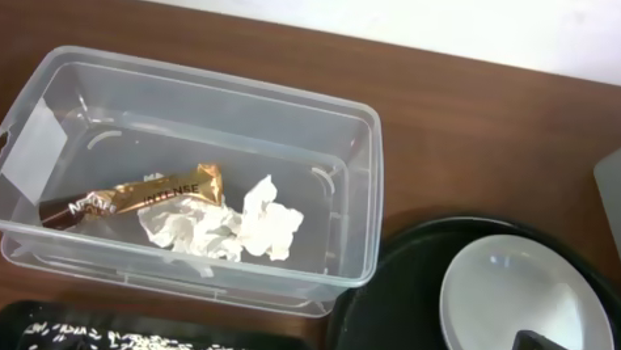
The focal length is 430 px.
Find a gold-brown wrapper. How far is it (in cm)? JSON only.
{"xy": [100, 203], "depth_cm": 39.4}
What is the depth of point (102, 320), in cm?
37.9
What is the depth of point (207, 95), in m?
0.43
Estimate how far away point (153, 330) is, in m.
0.39
